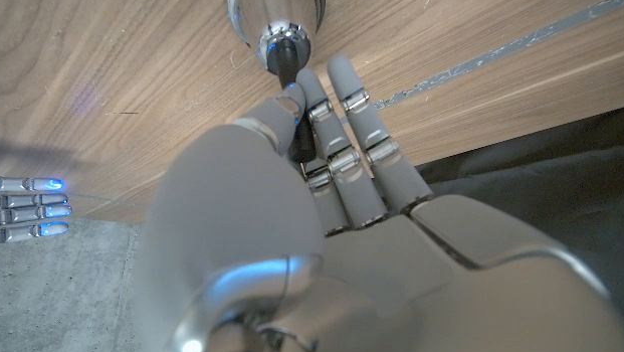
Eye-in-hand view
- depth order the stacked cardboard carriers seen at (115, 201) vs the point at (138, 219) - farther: not in the image
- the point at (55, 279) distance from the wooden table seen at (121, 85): 68.1 cm
